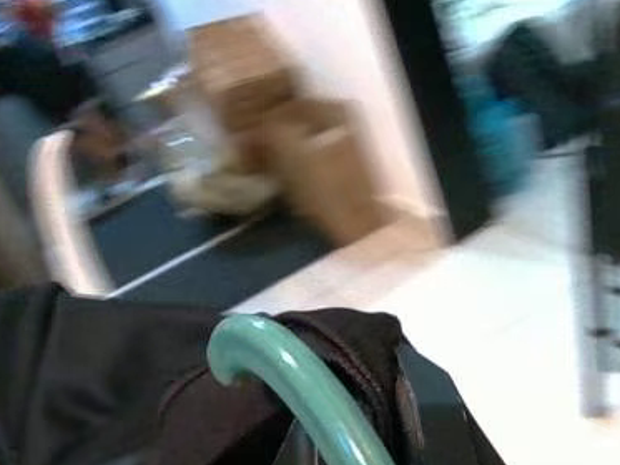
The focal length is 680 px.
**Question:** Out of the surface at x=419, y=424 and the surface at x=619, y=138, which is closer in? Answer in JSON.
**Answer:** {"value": "surface at x=419, y=424"}

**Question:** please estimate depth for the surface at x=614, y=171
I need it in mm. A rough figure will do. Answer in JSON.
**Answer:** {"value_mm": 948}

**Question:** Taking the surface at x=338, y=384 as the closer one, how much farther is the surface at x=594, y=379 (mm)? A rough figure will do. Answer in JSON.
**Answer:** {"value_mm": 1034}

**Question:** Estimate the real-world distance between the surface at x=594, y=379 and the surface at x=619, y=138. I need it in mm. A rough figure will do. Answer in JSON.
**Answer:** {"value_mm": 415}

